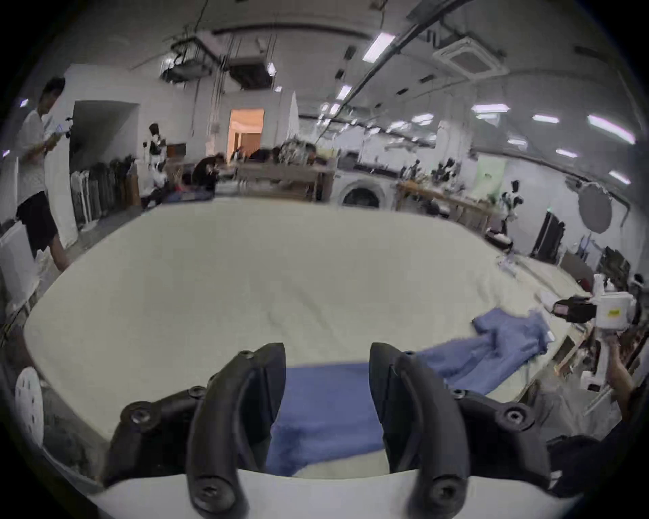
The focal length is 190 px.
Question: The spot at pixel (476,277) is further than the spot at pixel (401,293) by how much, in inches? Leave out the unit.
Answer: 6.3

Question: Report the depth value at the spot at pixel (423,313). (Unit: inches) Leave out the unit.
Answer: 17.0

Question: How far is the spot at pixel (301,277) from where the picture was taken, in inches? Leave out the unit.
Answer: 19.5

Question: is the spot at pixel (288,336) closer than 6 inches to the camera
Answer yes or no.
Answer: No

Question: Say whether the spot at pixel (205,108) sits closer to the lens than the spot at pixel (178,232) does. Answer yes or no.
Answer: No

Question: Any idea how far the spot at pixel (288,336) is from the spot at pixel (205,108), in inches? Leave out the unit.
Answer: 264.1

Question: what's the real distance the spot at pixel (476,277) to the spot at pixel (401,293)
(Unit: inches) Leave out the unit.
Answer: 18.6

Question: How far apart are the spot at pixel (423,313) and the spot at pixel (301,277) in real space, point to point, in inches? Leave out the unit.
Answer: 12.9

